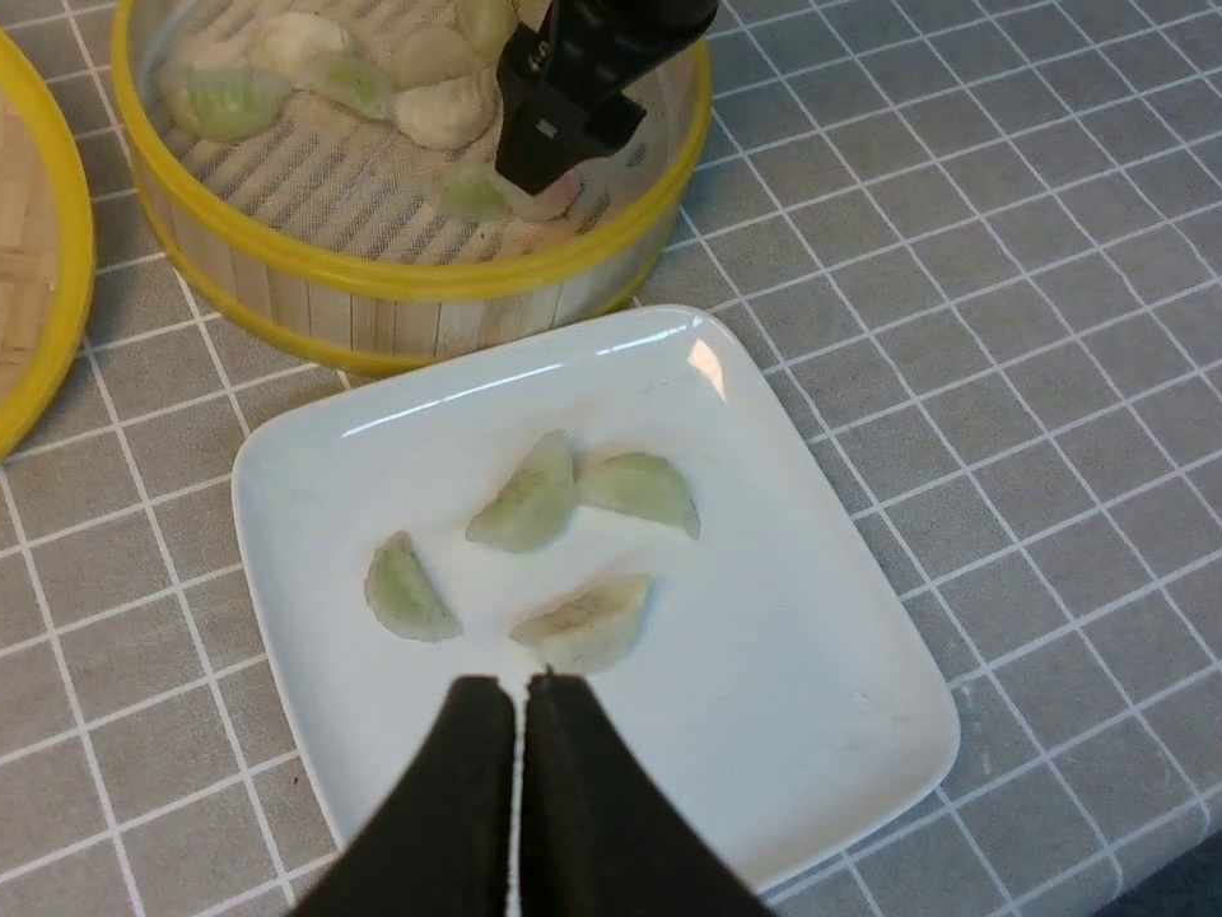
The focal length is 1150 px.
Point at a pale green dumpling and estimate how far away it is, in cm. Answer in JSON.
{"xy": [405, 603], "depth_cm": 43.5}
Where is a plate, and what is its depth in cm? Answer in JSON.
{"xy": [778, 704], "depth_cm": 44.7}
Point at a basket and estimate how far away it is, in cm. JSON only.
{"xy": [371, 316], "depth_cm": 46.3}
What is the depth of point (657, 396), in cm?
50.4
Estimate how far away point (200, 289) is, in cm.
50.1
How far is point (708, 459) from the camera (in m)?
0.494
